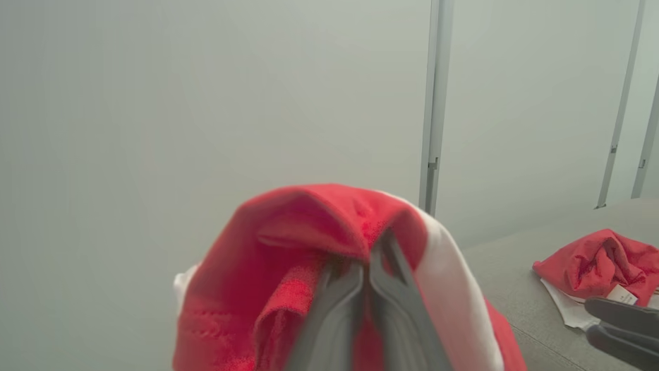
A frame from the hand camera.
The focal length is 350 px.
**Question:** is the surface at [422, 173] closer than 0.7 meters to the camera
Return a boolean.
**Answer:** False

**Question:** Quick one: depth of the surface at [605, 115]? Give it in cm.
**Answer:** About 139.0 centimeters from the camera.

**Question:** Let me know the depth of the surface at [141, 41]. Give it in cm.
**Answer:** The camera is 60.9 centimeters from the surface at [141, 41].

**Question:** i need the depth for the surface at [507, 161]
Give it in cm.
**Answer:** It's roughly 113.7 centimeters from the lens.

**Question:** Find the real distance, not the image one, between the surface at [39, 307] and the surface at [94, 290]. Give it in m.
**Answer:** 0.084 meters

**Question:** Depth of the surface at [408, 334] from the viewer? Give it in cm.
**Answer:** Around 6.3 centimeters.

